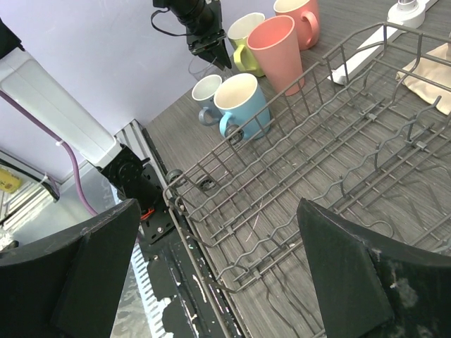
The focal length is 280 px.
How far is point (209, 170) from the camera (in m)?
0.547
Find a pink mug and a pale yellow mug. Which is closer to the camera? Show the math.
Pink mug: pixel (273, 46), depth ≈ 45.1 cm
Pale yellow mug: pixel (240, 29), depth ≈ 57.2 cm
Compare the depths: 45.1 < 57.2
Closer: pink mug
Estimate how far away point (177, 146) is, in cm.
63.7
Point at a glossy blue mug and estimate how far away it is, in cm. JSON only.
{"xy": [240, 88], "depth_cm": 50.0}
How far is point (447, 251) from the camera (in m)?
0.306
